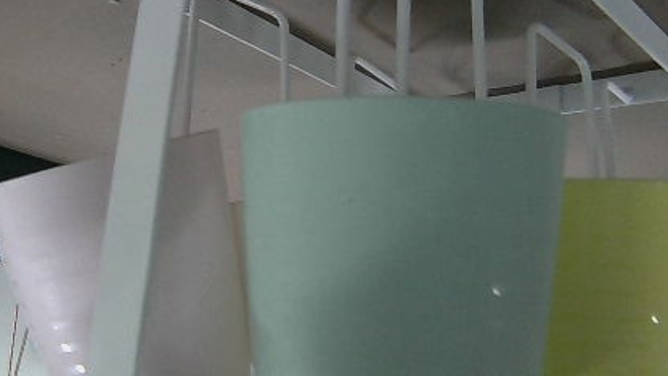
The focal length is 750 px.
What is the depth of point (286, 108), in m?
0.151
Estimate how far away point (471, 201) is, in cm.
14.0
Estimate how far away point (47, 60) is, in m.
0.391
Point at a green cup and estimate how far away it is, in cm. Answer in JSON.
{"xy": [402, 214], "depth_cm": 14.0}
